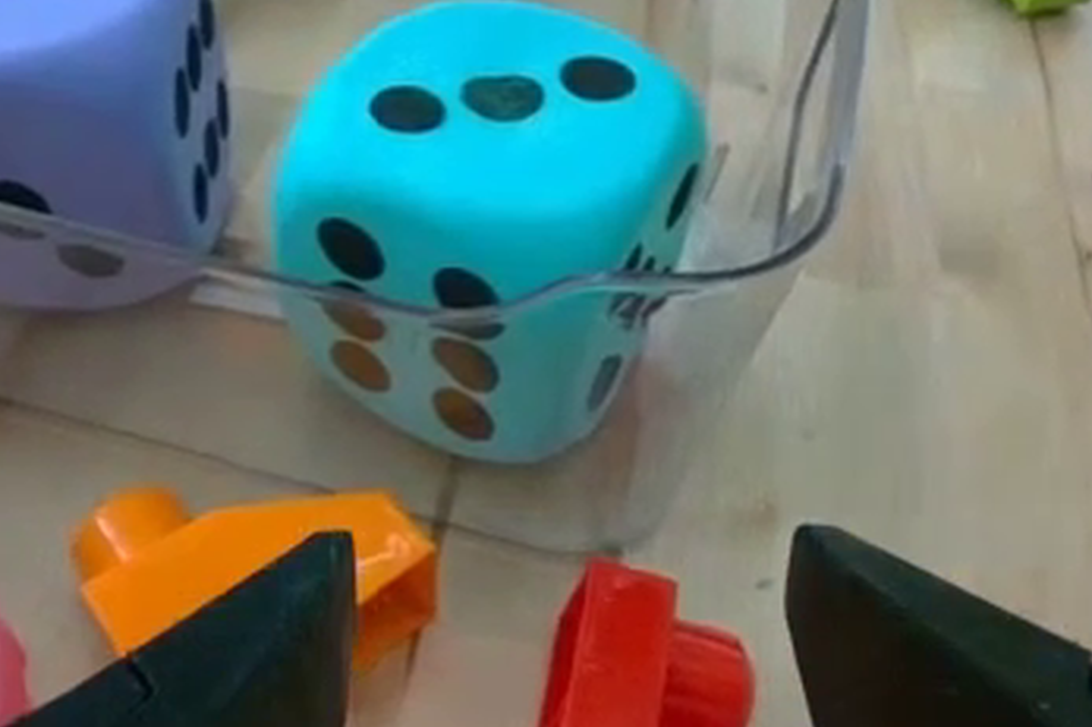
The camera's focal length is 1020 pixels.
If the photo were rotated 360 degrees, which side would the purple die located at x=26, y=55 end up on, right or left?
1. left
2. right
1. left

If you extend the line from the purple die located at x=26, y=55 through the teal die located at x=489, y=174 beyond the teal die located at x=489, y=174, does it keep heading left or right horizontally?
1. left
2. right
2. right

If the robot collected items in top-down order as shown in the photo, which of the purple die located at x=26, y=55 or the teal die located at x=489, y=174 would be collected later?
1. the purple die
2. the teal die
2. the teal die

